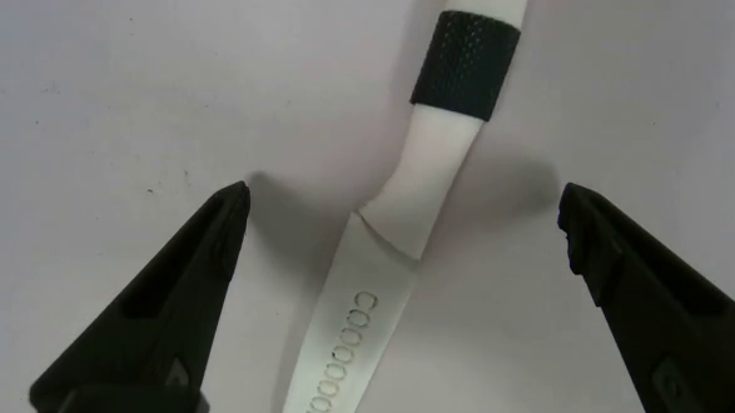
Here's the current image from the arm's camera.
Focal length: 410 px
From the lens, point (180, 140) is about 11.8 centimetres away.
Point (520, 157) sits 11.8 centimetres from the camera.
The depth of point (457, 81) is 10.2 centimetres.
